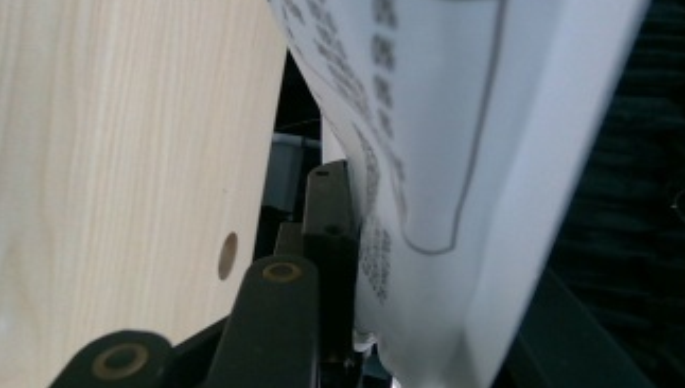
In terms of distance to the camera, between the spot at column 554, row 308 and the spot at column 60, row 310 the larger belongs to the spot at column 60, row 310.
Seen from the camera, the spot at column 191, row 71 lies at a depth of 32.0 centimetres.
Looking at the spot at column 596, row 283 and the spot at column 143, row 376, the one further back is the spot at column 596, row 283.
The spot at column 467, row 316 has a depth from the camera of 6.3 centimetres.
